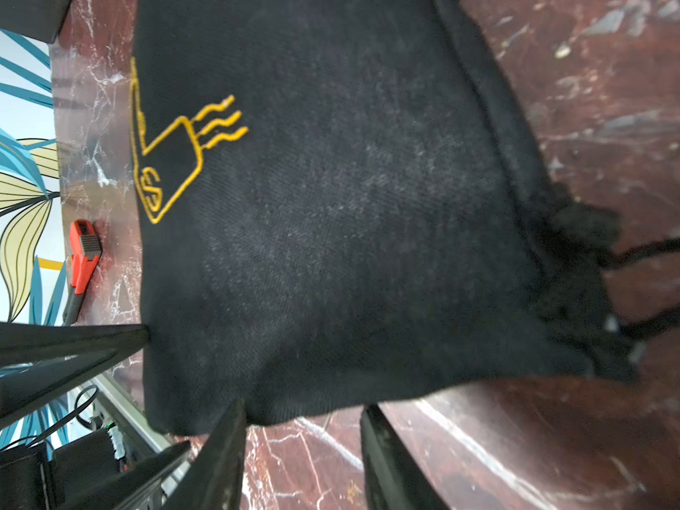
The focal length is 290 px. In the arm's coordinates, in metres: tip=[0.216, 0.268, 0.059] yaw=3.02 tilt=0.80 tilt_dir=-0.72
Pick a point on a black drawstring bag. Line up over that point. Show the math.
Black drawstring bag: pixel (372, 257)
Spot straight below the gripper: (302, 414)
Gap right in the image ≈ 0.019 m
Gap up in the image ≈ 0.049 m
Image right, in the arm's axes = (cos(yaw), sin(yaw)) = (cos(3.02), sin(3.02)) = (-0.993, 0.121)
Image up, in the arm's axes = (-sin(yaw), cos(yaw)) = (-0.121, -0.993)
Move = gap right × image right + gap up × image up = 0.019 × (-0.993, 0.121) + 0.049 × (-0.121, -0.993) = (-0.025, -0.046) m
Target = tip + move = (0.216, 0.268) + (-0.025, -0.046) = (0.191, 0.222) m
Length of the move = √((-0.025)² + (-0.046)²) = 0.052 m
Lined up already (within 0.02 m)? 0.052 ≥ 0.02, so no
